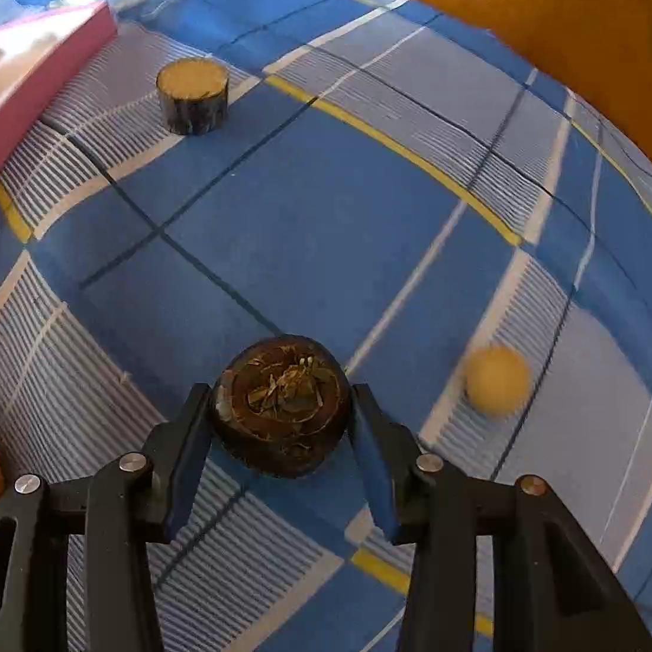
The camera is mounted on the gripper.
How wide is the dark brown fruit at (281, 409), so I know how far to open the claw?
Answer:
4.0 cm
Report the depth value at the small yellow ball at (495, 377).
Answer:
11.3 cm
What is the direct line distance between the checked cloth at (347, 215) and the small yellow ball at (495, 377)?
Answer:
8.9 cm
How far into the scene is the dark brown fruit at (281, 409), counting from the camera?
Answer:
9.9 cm
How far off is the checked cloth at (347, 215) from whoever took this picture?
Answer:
15.1 cm
